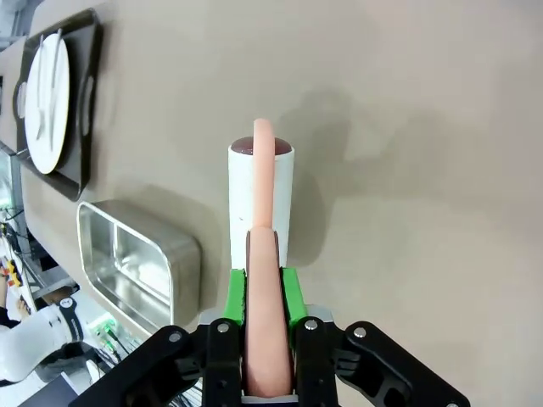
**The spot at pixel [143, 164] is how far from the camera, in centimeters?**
33.7 cm

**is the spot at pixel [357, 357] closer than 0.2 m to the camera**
yes

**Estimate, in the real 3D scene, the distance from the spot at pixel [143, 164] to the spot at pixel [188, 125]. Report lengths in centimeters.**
8.7 cm

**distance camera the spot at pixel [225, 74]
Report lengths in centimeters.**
25.9 cm

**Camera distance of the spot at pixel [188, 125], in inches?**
11.5 in

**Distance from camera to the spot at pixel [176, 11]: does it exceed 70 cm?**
no

